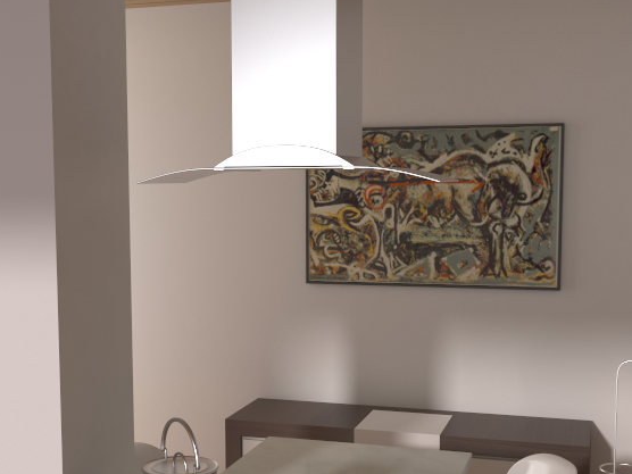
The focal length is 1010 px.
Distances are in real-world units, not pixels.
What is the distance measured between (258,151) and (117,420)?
35.5 inches

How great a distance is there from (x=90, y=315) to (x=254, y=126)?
0.67m

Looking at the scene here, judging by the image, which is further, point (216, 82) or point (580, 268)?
point (216, 82)

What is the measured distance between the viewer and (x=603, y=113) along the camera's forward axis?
4.86 meters

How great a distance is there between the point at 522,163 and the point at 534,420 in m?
1.24

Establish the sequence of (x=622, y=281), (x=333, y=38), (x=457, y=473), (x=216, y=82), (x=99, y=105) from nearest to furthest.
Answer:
(x=333, y=38), (x=99, y=105), (x=457, y=473), (x=622, y=281), (x=216, y=82)

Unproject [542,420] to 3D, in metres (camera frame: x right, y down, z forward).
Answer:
(1.10, 0.89, 4.92)

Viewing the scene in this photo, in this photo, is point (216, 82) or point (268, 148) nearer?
point (268, 148)

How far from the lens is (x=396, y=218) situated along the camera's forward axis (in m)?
5.14

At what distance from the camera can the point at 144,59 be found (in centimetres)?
548

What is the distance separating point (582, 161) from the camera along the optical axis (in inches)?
193

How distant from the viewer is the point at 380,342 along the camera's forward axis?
521 centimetres

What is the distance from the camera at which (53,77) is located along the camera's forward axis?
93.7 inches

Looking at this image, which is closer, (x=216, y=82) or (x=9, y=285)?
(x=9, y=285)

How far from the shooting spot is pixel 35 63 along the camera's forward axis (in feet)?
7.80

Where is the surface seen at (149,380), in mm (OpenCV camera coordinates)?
(-935, 803, 5585)

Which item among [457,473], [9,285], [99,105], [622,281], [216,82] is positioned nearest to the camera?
[9,285]

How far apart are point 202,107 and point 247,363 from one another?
1.39 m

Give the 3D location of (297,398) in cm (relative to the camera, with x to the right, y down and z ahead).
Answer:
(-10, 86, 535)

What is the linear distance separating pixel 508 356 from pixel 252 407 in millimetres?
1312

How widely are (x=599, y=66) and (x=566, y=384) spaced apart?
1526 mm

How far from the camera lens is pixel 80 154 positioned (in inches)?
98.5

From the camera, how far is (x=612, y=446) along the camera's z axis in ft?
16.2
